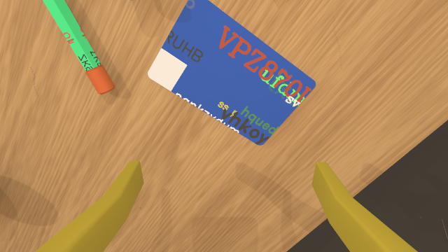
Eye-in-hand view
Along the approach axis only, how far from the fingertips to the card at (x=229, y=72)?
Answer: 4.9 cm or so.
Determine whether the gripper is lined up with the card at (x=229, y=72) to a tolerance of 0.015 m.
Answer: No.
